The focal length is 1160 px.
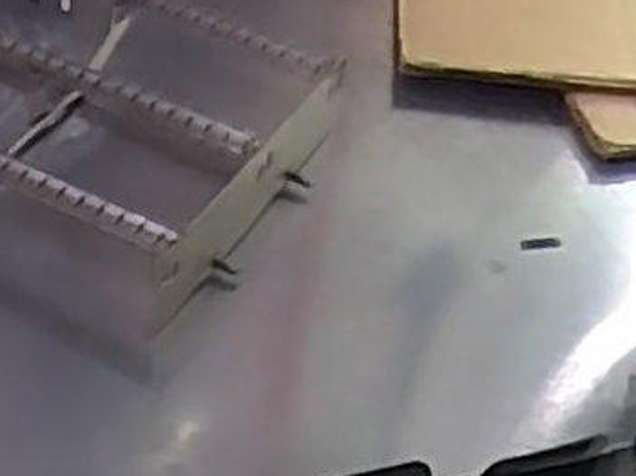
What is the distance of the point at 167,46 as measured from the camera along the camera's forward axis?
76.2cm

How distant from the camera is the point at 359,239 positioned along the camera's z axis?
0.685 m

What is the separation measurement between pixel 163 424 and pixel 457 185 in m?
0.236

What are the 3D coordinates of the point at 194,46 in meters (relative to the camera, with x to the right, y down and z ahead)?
(-0.080, -0.125, 0.753)

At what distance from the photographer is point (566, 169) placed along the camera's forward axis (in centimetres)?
75.5

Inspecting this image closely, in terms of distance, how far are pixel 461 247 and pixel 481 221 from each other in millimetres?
28

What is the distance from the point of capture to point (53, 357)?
67.4 cm

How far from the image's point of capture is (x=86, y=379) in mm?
668

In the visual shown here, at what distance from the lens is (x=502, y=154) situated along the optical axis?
0.765 metres

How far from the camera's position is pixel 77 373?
0.670 meters

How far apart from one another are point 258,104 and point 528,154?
181mm

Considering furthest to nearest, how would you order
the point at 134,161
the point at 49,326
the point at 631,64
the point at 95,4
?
the point at 631,64
the point at 134,161
the point at 95,4
the point at 49,326

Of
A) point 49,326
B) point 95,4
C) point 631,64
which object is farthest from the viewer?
point 631,64

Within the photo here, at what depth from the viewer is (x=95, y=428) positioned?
67.1 cm

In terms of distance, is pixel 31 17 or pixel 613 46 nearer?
pixel 31 17

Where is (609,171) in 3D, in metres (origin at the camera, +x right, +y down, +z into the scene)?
(0.186, -0.043, 0.760)

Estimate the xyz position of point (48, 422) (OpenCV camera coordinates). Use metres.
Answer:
(-0.160, 0.110, 0.678)

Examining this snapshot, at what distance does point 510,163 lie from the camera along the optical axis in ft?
2.487

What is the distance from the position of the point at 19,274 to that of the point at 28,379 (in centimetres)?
6.3

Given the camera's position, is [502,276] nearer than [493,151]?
Yes

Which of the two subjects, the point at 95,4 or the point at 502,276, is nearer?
the point at 502,276

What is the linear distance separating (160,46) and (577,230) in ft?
0.955

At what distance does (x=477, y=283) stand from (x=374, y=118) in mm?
153
